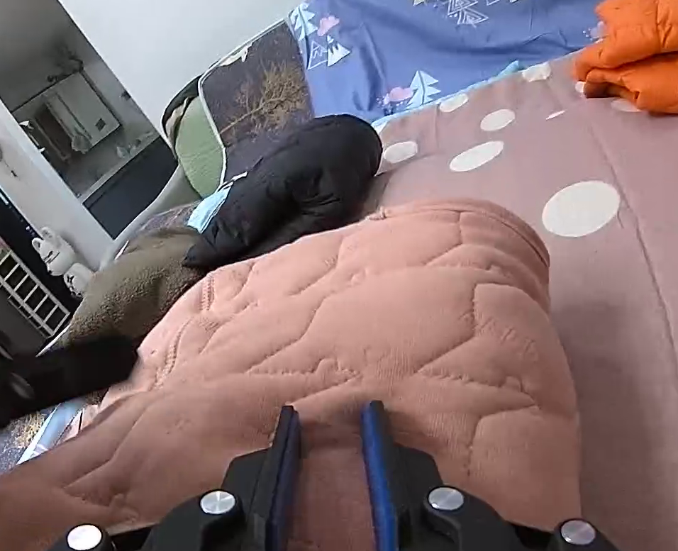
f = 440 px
> For this image, determine the depth of the spot at (328, 371).
About 5.3 inches
> what depth is the spot at (406, 192) at
About 19.2 inches
> The spot at (239, 239) vs the spot at (574, 286), which is nearer the lens?
The spot at (574, 286)
